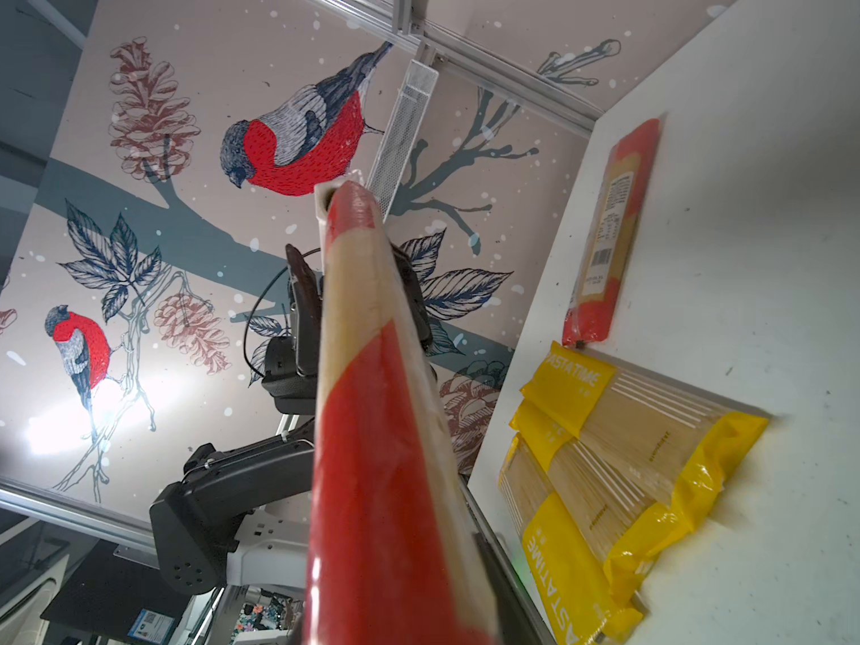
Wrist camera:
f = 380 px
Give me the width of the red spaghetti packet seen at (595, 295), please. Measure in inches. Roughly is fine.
Just about 2 in.
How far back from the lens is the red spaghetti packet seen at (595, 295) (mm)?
The red spaghetti packet seen at (595, 295) sits about 487 mm away.
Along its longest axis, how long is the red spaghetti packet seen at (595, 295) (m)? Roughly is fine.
close to 0.29 m
